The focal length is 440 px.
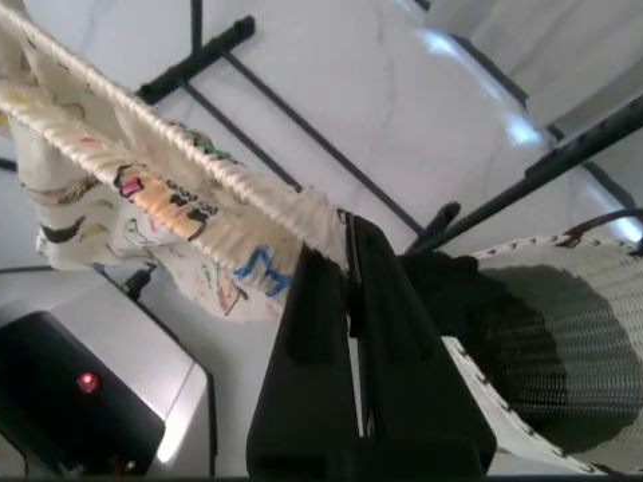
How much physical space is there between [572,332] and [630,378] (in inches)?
4.82

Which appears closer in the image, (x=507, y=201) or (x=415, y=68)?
(x=507, y=201)

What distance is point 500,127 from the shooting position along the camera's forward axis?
4.252 ft

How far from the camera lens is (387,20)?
4.259 ft

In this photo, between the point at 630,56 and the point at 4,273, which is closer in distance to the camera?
the point at 4,273

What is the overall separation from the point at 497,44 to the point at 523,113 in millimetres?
213

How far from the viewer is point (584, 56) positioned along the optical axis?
1150 millimetres

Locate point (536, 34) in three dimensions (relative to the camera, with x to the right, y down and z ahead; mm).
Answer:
(587, -566, 1198)

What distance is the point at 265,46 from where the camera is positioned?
1.160 m

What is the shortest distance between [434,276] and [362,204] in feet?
1.807

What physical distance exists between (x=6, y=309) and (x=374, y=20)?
118.7cm

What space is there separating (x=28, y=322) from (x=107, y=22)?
80.6 centimetres

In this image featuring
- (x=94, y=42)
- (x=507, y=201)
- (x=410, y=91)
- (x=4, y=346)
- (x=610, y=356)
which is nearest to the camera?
(x=4, y=346)

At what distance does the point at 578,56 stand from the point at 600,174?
353 millimetres

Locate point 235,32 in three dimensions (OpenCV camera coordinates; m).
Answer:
(-0.222, -0.534, 1.099)

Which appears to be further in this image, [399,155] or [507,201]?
[399,155]

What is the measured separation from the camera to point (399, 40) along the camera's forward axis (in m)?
1.289

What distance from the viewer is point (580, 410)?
0.855m

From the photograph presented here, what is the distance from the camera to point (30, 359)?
1.954ft

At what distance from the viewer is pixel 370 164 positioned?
113.8 centimetres

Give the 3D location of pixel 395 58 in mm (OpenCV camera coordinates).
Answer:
(215, -531, 1266)

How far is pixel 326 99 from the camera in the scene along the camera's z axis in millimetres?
1160

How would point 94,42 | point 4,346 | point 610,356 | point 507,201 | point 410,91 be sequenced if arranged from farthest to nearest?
point 410,91
point 94,42
point 610,356
point 507,201
point 4,346
